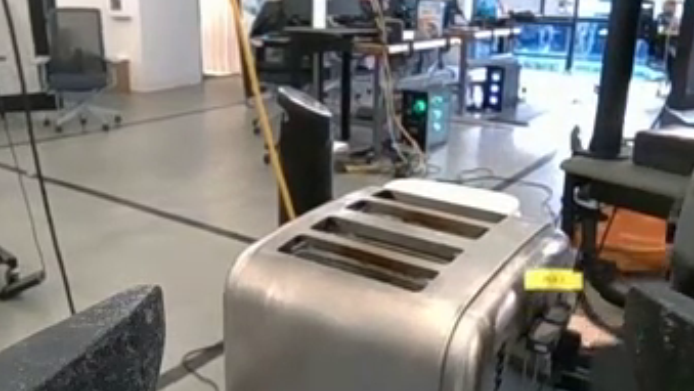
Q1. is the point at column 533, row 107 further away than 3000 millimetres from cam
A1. yes

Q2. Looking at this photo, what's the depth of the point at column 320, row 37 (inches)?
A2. 151 inches

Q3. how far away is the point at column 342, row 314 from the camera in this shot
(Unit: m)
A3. 0.51 metres

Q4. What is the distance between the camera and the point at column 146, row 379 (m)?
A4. 0.10 metres

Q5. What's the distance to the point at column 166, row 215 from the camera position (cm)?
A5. 346 centimetres

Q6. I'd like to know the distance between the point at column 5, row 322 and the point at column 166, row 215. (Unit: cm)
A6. 114 centimetres

